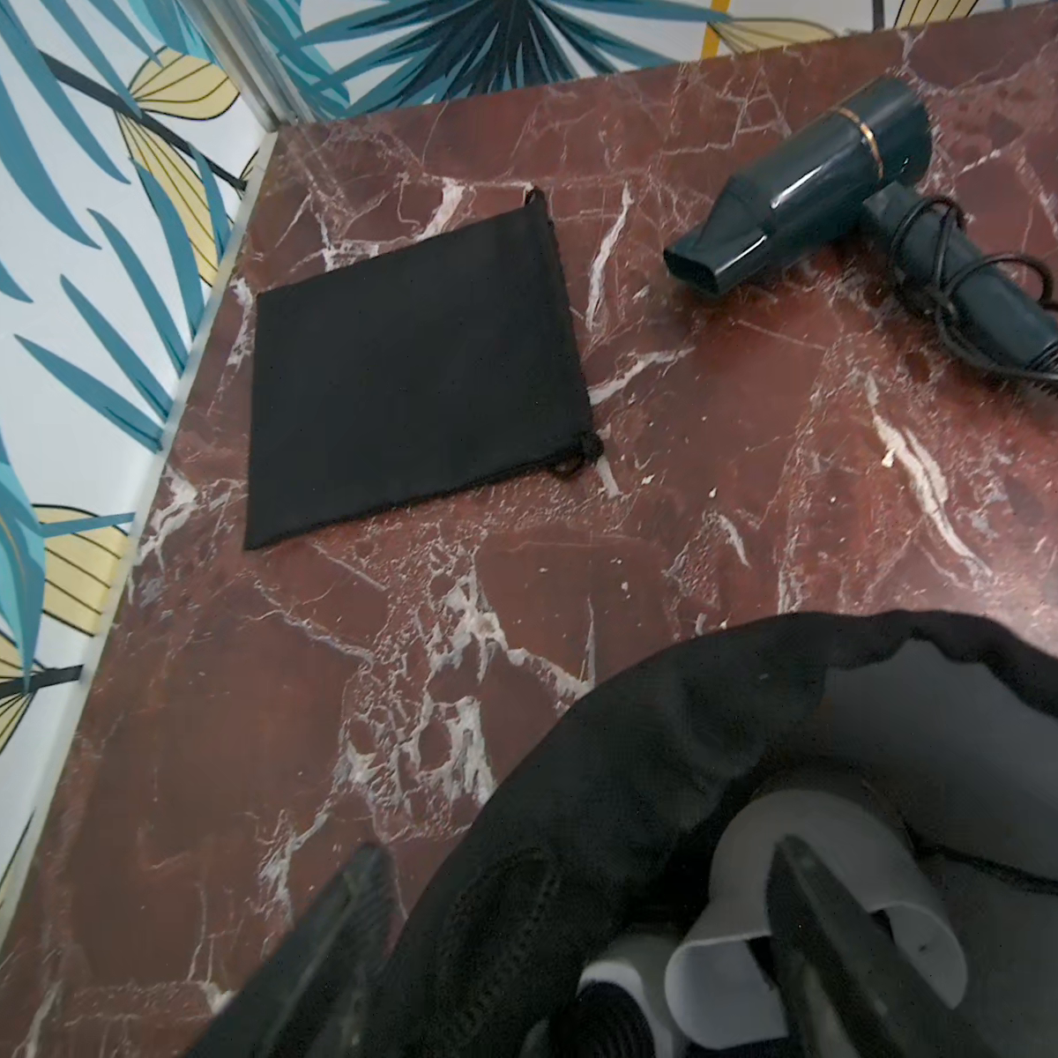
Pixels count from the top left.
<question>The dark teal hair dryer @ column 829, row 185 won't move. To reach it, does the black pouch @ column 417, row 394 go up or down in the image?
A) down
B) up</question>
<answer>B)</answer>
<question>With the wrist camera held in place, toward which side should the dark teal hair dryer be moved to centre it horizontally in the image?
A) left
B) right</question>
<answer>A)</answer>
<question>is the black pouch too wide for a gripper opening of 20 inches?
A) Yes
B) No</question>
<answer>B)</answer>
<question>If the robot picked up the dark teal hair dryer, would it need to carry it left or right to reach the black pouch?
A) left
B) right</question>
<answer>A)</answer>
